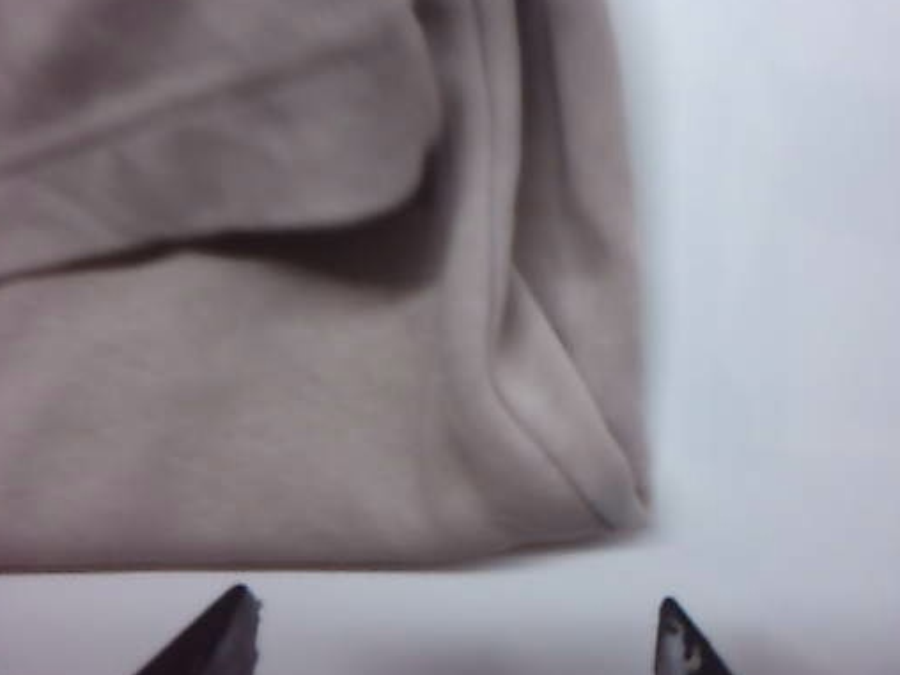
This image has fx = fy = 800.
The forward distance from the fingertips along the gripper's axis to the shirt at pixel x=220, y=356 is 6.3 cm.
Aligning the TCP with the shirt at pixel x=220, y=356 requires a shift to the left.
